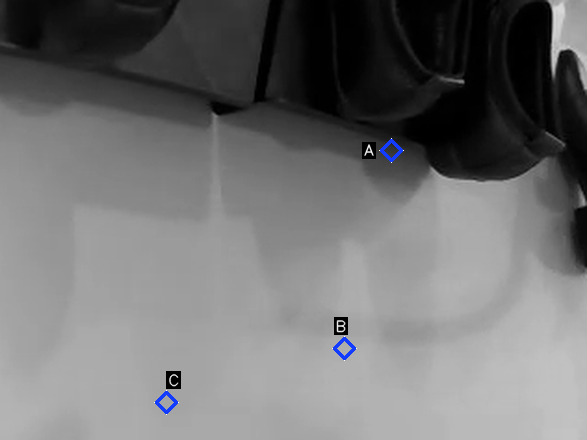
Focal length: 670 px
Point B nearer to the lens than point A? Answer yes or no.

Yes.

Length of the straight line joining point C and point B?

roughly 151 mm

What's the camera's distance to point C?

Its depth is about 415 mm.

